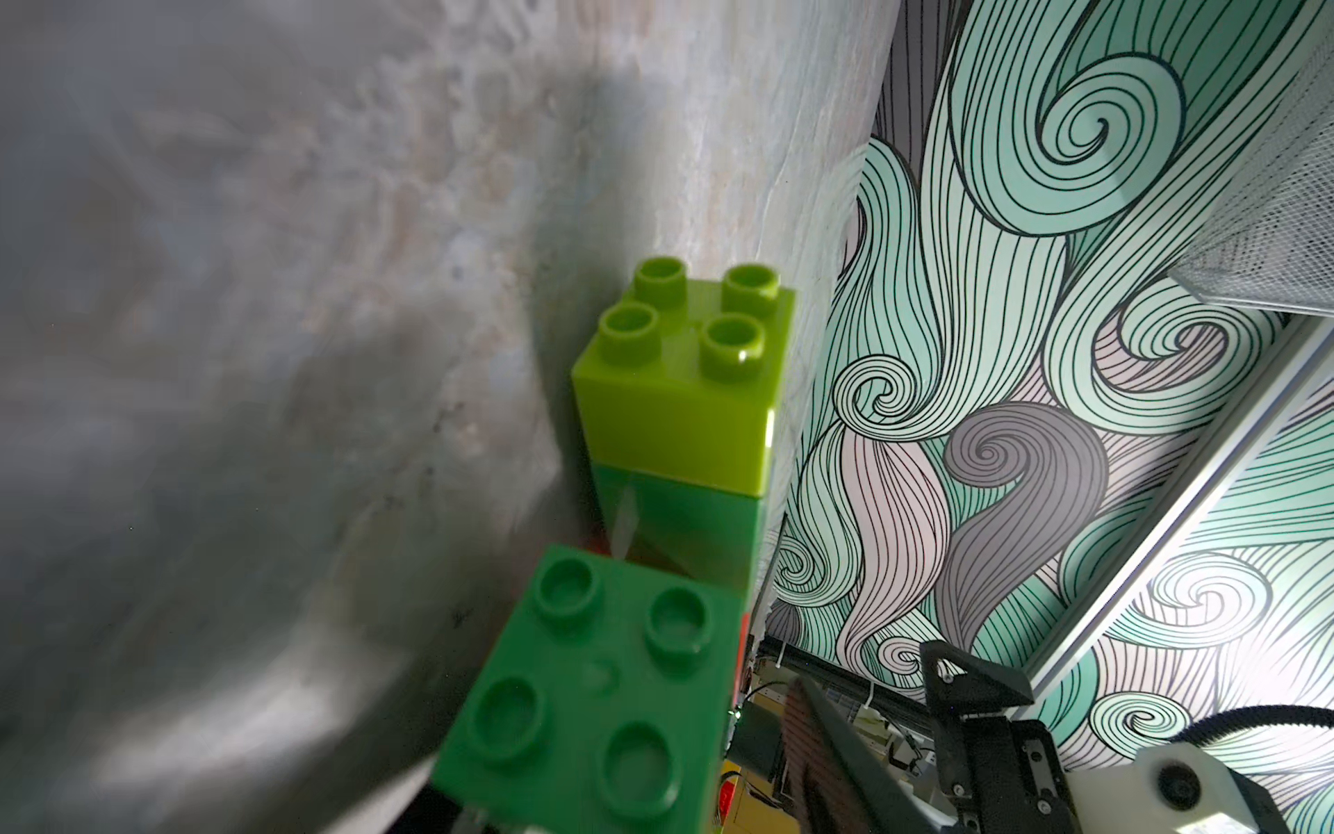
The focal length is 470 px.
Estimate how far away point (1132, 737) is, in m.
0.700
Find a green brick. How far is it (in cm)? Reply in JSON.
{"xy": [678, 372], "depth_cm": 7.4}
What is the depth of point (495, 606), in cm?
8.4
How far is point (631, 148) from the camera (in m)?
0.085
